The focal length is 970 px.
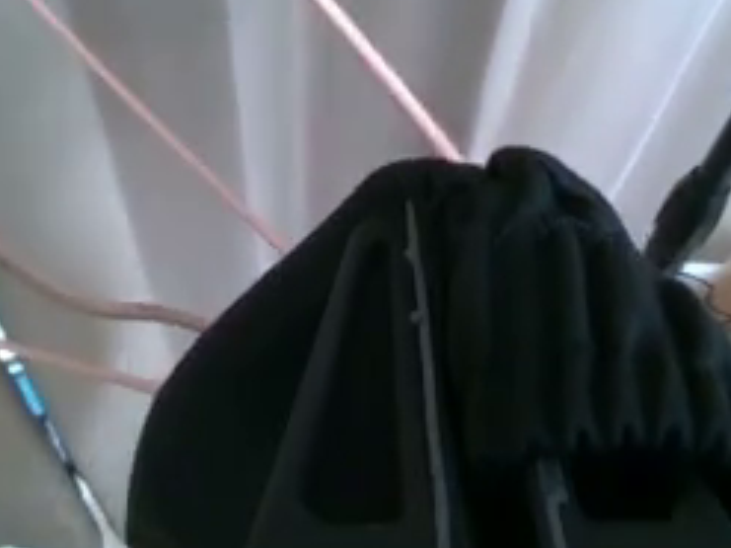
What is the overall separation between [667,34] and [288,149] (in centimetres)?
34.7

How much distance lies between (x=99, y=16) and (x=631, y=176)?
25.06 inches

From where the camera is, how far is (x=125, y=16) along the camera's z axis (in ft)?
1.804

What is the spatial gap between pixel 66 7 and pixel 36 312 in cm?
25.9

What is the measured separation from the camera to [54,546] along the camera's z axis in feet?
3.693

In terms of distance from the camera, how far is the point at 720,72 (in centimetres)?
97.8

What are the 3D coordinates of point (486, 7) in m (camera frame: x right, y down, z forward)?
(0.083, -0.184, 0.667)

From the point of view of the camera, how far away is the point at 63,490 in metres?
0.988

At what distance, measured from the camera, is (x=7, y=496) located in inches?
38.99

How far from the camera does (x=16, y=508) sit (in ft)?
3.370

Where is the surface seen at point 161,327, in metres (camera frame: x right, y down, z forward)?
(-0.182, 0.047, 0.870)

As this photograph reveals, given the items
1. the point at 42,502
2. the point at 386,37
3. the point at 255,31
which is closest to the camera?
the point at 255,31

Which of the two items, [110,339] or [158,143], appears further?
[110,339]

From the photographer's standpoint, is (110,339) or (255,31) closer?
(255,31)

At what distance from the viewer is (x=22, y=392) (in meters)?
0.786

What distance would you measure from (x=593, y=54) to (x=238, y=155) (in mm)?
359

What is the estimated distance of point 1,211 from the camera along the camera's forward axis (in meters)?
0.610

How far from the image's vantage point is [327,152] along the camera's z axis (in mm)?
812

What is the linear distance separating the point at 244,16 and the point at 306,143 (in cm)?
21.4

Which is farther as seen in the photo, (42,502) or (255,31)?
(42,502)

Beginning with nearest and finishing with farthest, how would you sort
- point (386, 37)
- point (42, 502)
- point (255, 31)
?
point (255, 31), point (386, 37), point (42, 502)

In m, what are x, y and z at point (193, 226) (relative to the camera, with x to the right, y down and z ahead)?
(-0.133, -0.037, 0.752)

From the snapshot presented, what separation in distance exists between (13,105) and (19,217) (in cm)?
9.7
